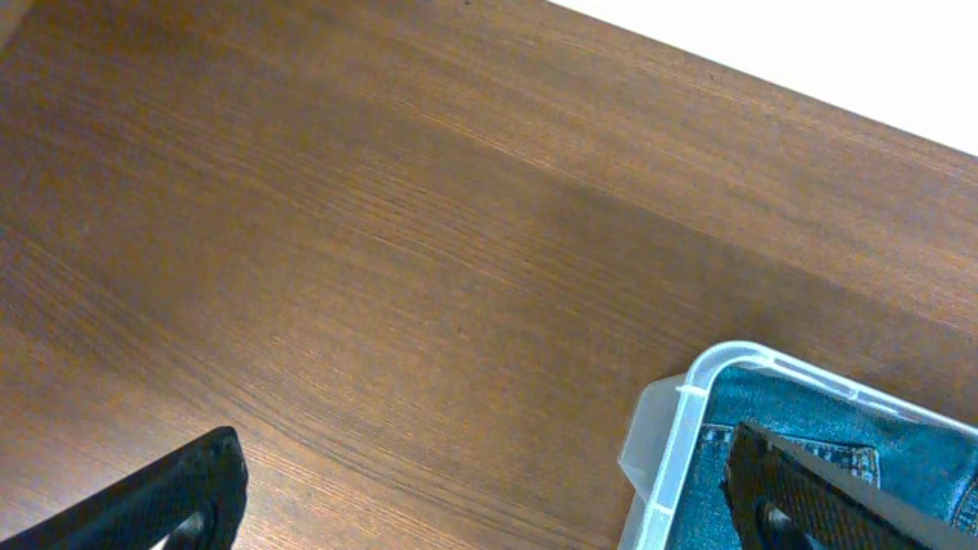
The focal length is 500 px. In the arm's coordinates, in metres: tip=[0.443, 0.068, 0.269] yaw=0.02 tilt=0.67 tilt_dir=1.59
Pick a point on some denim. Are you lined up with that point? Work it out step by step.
Denim: pixel (914, 459)
Spot straight below the gripper: (488, 402)
Error right in the image ≈ 0.196 m
Error up in the image ≈ -0.019 m
Image right, in the arm's axes = (cos(yaw), sin(yaw)) = (cos(0.02), sin(0.02)) = (1.000, 0.020)
Image up, in the arm's axes = (-sin(yaw), cos(yaw)) = (-0.020, 1.000)
Move = error right × image right + error up × image up = 0.196 × (1.000, 0.020) + (-0.019) × (-0.020, 1.000) = (0.196, -0.015) m
New position = tip + move = (0.443, 0.068) + (0.196, -0.015) = (0.639, 0.053) m
Length of the move = √(0.196² + (-0.015)²) = 0.197 m
Lined up (within 0.02 m)? 0.197 ≥ 0.02, so no
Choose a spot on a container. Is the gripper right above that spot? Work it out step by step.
Container: pixel (667, 419)
Spot straight below the gripper: (488, 402)
Error right in the image ≈ 0.091 m
Error up in the image ≈ -0.004 m
Image right, in the arm's axes = (cos(yaw), sin(yaw)) = (cos(0.02), sin(0.02)) = (1.000, 0.020)
Image up, in the arm's axes = (-sin(yaw), cos(yaw)) = (-0.020, 1.000)
Move = error right × image right + error up × image up = 0.091 × (1.000, 0.020) + (-0.004) × (-0.020, 1.000) = (0.091, -0.002) m
New position = tip + move = (0.443, 0.068) + (0.091, -0.002) = (0.534, 0.066) m
Length of the move = √(0.091² + (-0.002)²) = 0.091 m
Lined up (within 0.02 m)? 0.091 ≥ 0.02, so no
